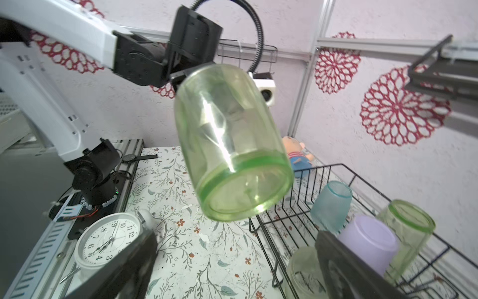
**Report the distance the light-blue cup at pixel (331, 207) lies ahead of the fingertips along the gripper's heading.**
approximately 22.1 centimeters

**Seen from my wrist camera, is the lilac tumbler at pixel (367, 246) above or below my line, and how far?**
down 14.9 centimeters

**How far should I advance the hand so its fingertips are level with the lilac tumbler at pixel (367, 246)?**
approximately 9.5 centimeters

**how much to nudge the hand left or right for the green tumbler at pixel (406, 233)**
right 28.3 centimeters

